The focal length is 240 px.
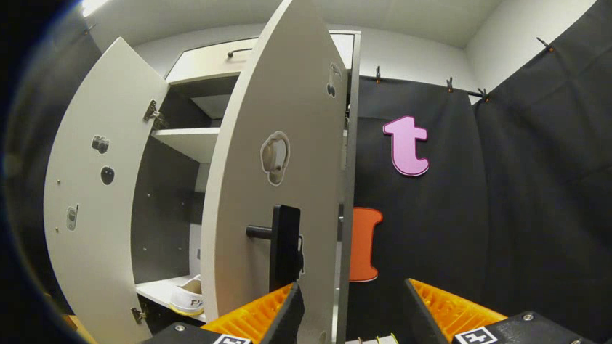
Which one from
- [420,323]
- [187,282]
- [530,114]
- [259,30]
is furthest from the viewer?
[259,30]

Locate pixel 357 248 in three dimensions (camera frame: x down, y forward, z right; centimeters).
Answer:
(30.4, 75.1, 17.4)

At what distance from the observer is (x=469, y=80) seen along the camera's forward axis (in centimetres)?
143.0

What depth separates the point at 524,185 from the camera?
54.1cm

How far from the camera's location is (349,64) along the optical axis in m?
0.446

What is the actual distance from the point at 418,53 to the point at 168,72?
185.4 centimetres

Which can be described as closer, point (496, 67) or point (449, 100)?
point (449, 100)

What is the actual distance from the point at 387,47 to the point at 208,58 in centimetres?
162.8

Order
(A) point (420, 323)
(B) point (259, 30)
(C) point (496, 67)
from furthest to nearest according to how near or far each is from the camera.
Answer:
1. (B) point (259, 30)
2. (C) point (496, 67)
3. (A) point (420, 323)

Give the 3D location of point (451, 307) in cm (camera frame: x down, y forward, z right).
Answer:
(7.9, 8.1, 6.9)

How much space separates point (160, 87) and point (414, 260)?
1017mm

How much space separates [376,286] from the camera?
0.701 m

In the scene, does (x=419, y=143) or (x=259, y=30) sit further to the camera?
(x=259, y=30)

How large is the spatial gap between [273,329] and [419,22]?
2279mm

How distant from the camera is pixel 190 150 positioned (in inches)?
24.93

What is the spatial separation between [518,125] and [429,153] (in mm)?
413

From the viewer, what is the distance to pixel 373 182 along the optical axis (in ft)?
2.701

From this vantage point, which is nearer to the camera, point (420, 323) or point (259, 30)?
point (420, 323)

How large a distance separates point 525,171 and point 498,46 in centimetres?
136.0

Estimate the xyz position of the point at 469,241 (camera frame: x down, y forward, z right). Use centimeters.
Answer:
(30.0, 66.8, 59.8)

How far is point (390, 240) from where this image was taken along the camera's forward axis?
2.448ft

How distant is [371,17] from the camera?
1521mm

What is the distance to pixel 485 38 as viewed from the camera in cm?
117.4
